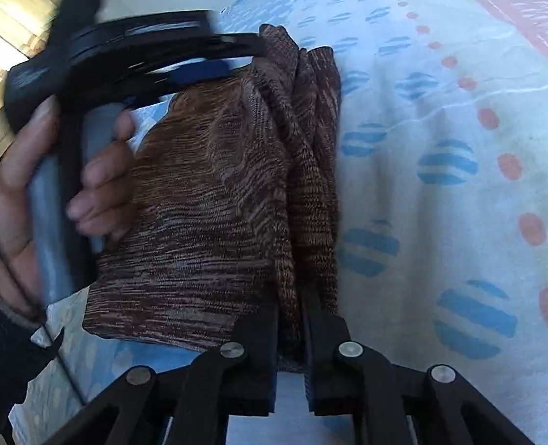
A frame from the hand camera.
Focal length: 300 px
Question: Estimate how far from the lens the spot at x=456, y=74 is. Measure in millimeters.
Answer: ~154 mm

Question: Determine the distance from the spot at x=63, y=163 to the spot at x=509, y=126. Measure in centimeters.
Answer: ~24.7 cm

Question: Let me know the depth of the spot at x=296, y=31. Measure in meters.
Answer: ~0.350 m

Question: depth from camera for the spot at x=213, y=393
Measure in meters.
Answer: ~0.062 m

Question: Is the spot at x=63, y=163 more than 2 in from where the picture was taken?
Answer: yep

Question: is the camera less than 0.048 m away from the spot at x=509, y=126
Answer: nope

